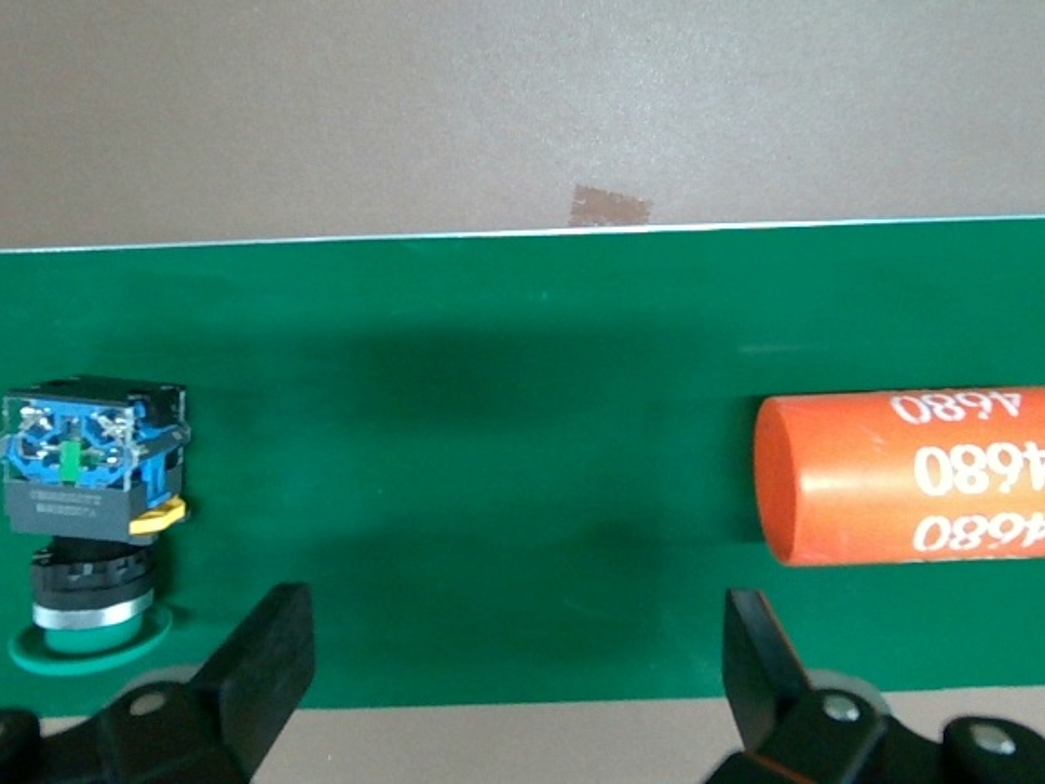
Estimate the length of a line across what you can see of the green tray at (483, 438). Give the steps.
Actual size ≈ 14.4 cm
Edges: (558, 236), (573, 699)
Size in the image = √((573 - 558)² + (699 - 236)²) = 463 px
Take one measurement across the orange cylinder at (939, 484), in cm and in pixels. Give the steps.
Actual size ≈ 4.5 cm
Edges: (936, 391), (942, 560)
Size in the image = √((942 - 936)² + (560 - 391)²) = 169 px
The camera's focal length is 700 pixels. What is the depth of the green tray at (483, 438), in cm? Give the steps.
Depth = focal length · actual size / size in the image = 700 · 14.4 / 463 = 21.8 cm
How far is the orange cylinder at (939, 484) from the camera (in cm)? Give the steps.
Depth = focal length · actual size / size in the image = 700 · 4.5 / 169 = 18.6 cm
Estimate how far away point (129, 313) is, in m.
0.200
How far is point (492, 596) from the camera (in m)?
0.216
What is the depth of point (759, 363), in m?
0.204
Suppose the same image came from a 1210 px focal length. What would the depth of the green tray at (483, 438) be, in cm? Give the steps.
Depth = focal length · actual size / size in the image = 1210 · 14.4 / 463 = 37.6 cm
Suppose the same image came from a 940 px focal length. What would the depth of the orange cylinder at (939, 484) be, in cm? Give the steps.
Depth = focal length · actual size / size in the image = 940 · 4.5 / 169 = 25.0 cm
